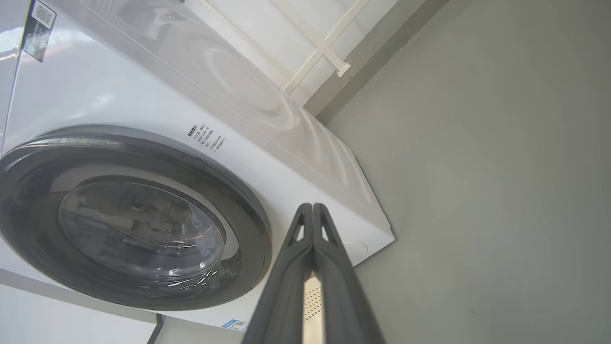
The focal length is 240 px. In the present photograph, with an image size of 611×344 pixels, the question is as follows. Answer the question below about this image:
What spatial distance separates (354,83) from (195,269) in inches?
40.56

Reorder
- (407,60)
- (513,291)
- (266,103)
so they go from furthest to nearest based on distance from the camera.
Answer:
(407,60), (266,103), (513,291)

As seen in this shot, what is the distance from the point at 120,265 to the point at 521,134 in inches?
37.44

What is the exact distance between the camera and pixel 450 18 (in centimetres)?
93.5

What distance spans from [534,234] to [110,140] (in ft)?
2.24

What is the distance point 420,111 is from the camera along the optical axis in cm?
78.6

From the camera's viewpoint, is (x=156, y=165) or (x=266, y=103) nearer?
(x=156, y=165)

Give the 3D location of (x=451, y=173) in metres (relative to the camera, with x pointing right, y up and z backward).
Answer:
(0.359, -0.003, -0.575)

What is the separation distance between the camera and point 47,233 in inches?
16.92

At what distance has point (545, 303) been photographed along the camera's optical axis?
12.77 inches

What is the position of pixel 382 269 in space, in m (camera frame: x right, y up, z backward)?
(0.192, -0.245, -0.573)

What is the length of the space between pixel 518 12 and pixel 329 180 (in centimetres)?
76.6

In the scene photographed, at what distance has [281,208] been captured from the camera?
464mm

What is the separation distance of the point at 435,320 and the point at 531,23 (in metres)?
0.80

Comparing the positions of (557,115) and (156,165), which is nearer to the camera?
(156,165)

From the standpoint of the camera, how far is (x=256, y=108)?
1.625ft

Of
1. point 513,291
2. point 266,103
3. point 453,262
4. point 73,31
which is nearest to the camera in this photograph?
point 73,31

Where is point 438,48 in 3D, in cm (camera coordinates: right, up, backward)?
(49.1, 45.4, -89.4)

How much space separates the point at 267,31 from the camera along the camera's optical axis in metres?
1.18

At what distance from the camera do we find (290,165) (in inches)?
16.83

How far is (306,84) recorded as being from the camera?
1.35m

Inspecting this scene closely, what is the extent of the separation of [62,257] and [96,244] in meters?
0.07

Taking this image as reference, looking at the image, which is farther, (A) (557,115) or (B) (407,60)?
(B) (407,60)
